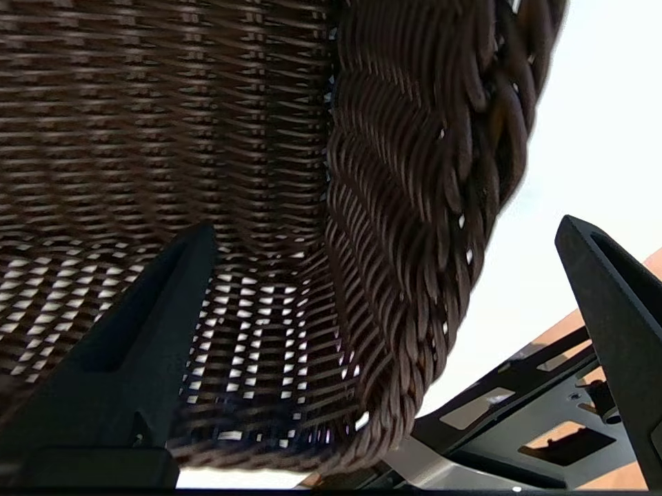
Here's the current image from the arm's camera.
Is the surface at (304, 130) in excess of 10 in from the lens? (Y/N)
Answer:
N.
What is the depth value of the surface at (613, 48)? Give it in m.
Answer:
It's 0.187 m away.
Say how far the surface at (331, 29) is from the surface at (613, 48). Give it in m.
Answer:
I'd say 0.126 m.
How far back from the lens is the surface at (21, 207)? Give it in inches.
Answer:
Around 7.2 in.
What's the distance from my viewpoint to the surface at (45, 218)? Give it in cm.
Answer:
The depth is 18.5 cm.
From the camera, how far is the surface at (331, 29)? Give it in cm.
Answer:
Estimated at 15.5 cm.
